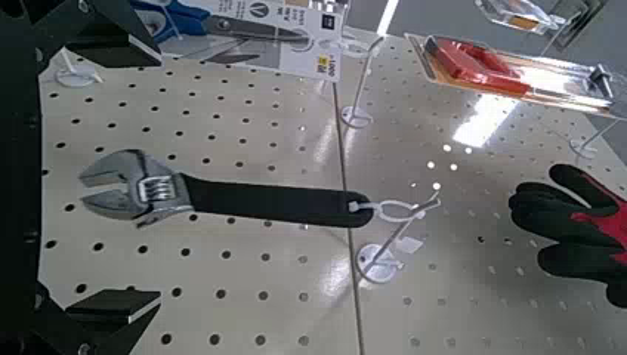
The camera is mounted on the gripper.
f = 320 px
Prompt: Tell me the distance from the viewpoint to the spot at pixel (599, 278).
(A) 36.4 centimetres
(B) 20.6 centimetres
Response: B

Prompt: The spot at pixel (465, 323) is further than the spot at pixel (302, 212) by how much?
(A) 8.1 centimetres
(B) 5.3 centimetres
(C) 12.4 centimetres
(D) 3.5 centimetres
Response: A

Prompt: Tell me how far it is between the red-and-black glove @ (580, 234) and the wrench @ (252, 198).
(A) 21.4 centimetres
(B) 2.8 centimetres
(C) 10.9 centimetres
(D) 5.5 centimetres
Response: A

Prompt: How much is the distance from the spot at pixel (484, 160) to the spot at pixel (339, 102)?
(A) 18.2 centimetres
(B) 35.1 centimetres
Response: A

